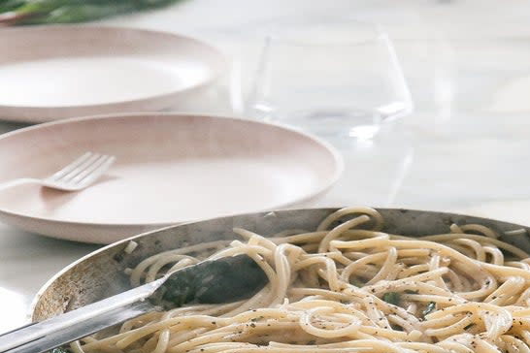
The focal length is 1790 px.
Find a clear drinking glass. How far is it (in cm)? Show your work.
Location: (330, 79)
Opposite edges: (256, 75), (406, 84)
Apparent size = sqrt((406 - 256)**2 + (84 - 75)**2) = 150 px
Real size ~ 10.5 cm
Distance from the camera = focal length * real size / apparent size = 1790 * 10.5 / 150 = 125.3 cm
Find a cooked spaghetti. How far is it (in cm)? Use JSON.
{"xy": [391, 324], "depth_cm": 83.0}
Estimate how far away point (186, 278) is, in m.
0.85
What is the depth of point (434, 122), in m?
1.25
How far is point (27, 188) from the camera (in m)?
1.06
